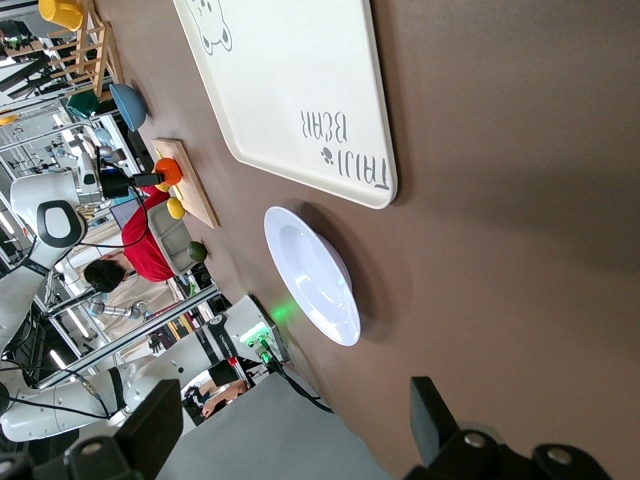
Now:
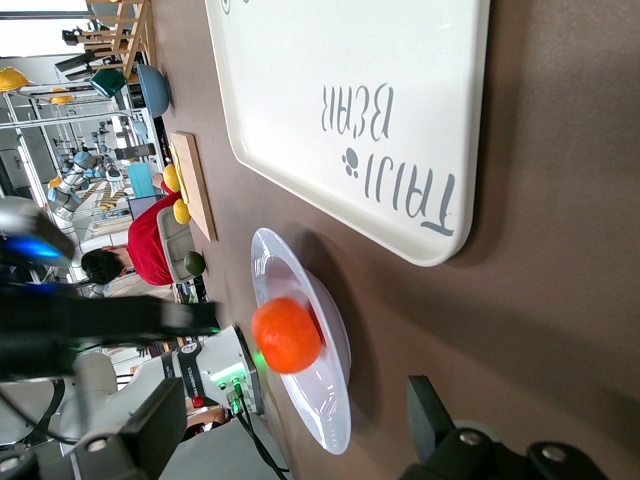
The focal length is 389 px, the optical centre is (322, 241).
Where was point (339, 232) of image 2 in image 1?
[327, 199]
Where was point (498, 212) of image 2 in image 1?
[408, 174]
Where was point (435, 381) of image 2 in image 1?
[401, 274]
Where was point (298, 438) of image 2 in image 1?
[323, 363]
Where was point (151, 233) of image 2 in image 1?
[143, 234]
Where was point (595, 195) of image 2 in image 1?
[440, 162]
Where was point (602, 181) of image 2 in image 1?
[441, 156]
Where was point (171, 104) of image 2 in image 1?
[148, 115]
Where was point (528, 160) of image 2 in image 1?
[414, 149]
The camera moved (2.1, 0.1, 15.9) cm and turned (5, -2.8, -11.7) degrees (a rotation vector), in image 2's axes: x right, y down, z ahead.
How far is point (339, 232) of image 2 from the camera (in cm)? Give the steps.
In image 1: (327, 199)
Lens distortion: small
Corrected for the turn = (327, 199) rotated by (-5, 2.8, 11.7) degrees = (351, 237)
Parallax in x = 351 - 339 = 12 px
Pixels from centre = 351 - 322 = 29 px
Depth = (focal length * move right - pixels from centre * move ahead) / parallax = (389 * 2.1 - 29 * 15.9) / 12 = (816.9 - 461.1) / 12 = 355.8 / 12 = 29.7 cm
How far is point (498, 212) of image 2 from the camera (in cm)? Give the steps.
In image 1: (408, 174)
Lens distortion: small
Corrected for the turn = (408, 174) rotated by (-5, 2.8, 11.7) degrees = (436, 228)
Parallax in x = 436 - 498 = -62 px
Pixels from centre = 436 - 322 = 114 px
Depth = (focal length * move right - pixels from centre * move ahead) / parallax = (389 * 2.1 - 114 * 15.9) / (-62) = (816.9 - 1812.6) / (-62) = -995.7 / (-62) = 16.1 cm
